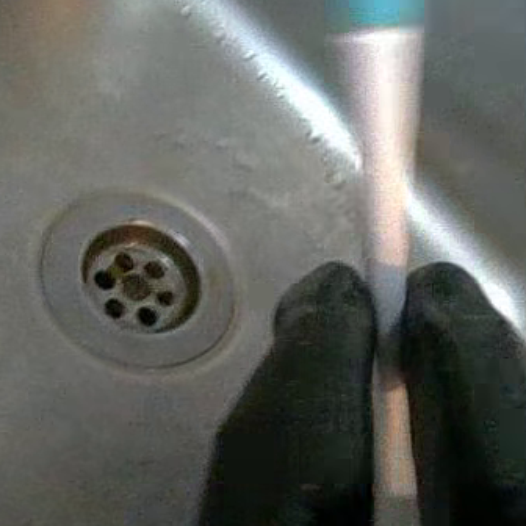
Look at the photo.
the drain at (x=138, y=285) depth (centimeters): 26.8
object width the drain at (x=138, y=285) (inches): 3.2
